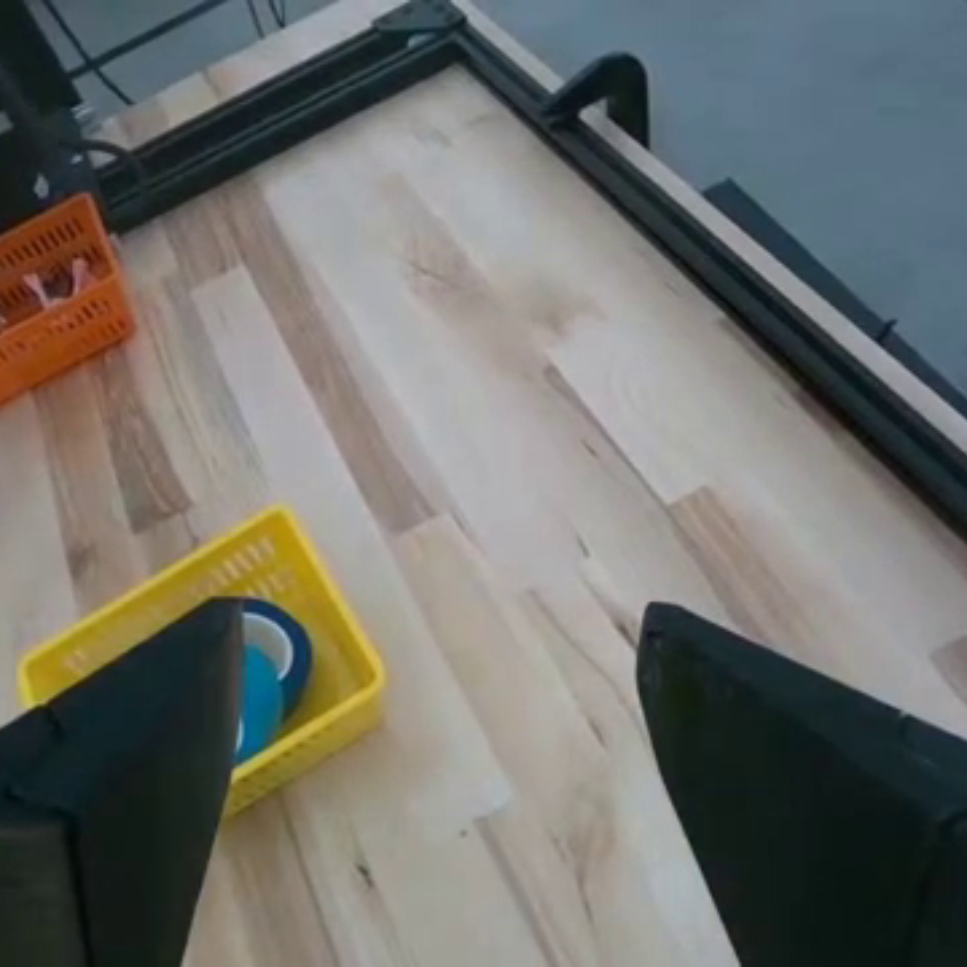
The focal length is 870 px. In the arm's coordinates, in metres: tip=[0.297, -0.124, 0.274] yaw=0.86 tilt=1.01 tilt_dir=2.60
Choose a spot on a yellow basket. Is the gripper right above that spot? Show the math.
Yellow basket: at (261, 562)
Going straight down, the gripper lands at: (584, 962)
Offset right in the image ≈ -0.133 m
Offset up in the image ≈ 0.179 m
Image right, in the arm's axes = (cos(yaw), sin(yaw)) = (cos(0.86), sin(0.86)) = (0.652, 0.758)
Image up, in the arm's axes = (-sin(yaw), cos(yaw)) = (-0.758, 0.652)
Move = offset right × image right + offset up × image up = -0.133 × (0.652, 0.758) + 0.179 × (-0.758, 0.652) = (-0.222, 0.016) m
New position = tip + move = (0.297, -0.124) + (-0.222, 0.016) = (0.075, -0.108) m
Length of the move = √((-0.222)² + 0.016²) = 0.223 m
Lined up (within 0.02 m)? 0.223 ≥ 0.02, so no
